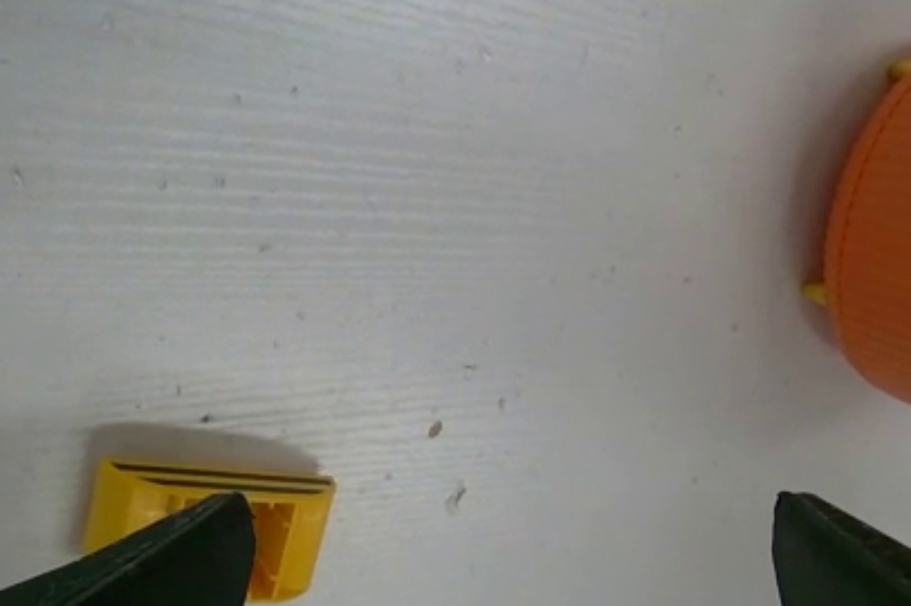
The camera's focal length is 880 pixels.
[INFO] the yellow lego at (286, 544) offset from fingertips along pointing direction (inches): 1.6
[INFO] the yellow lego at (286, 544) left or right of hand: left
